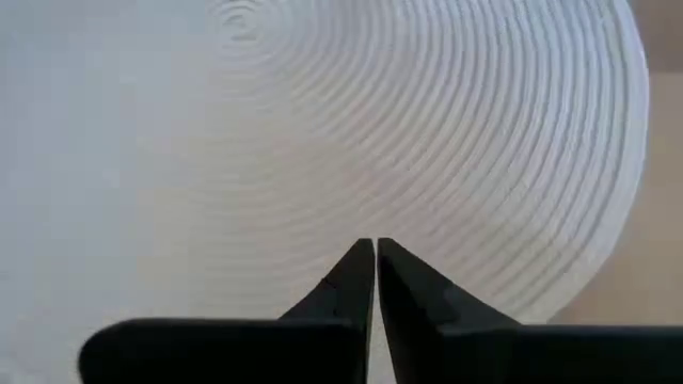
Distance from pixel [152, 310] to pixel [77, 85]? In cm, please.
Approximately 11.4 centimeters.

How far back from the lens is pixel [110, 123]? In cm, please.
Roughly 16.0 centimeters.

Check which of pixel [77, 85] and pixel [635, 229] is farther from the camera.
Looks like pixel [77, 85].

Tell me how far it is between pixel [635, 229] and pixel [49, 325]. In cm, please.
I get 24.8 centimeters.

